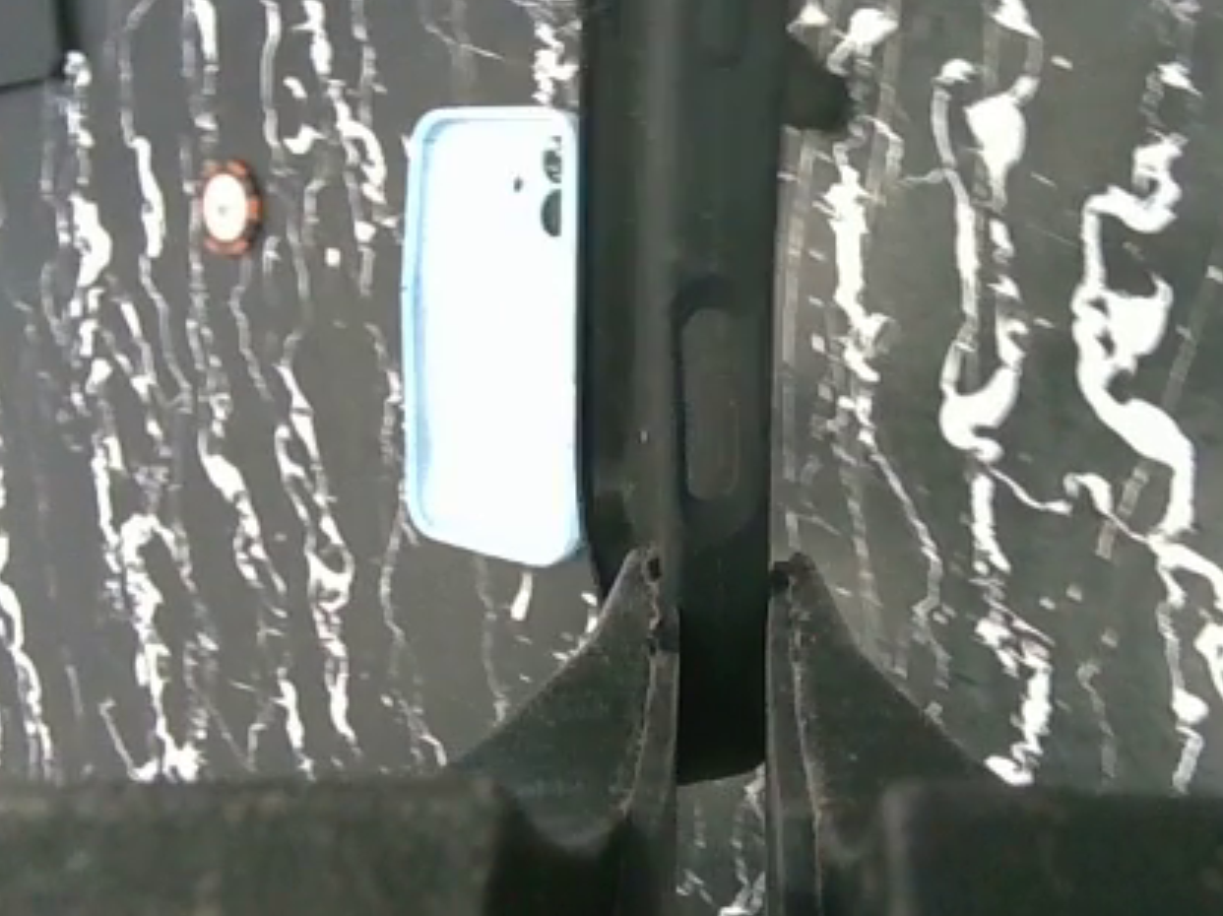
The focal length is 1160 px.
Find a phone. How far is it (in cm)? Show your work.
Location: (488, 258)
Opposite edges: (489, 107), (492, 556)
Apparent size = sqrt((492 - 489)**2 + (556 - 107)**2) = 449 px
Physical size ~ 15.6 cm
Depth = focal length * physical size / apparent size = 1160 * 15.6 / 449 = 40.3 cm
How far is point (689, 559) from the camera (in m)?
0.116
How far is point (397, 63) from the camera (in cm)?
41.8
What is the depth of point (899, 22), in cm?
31.4
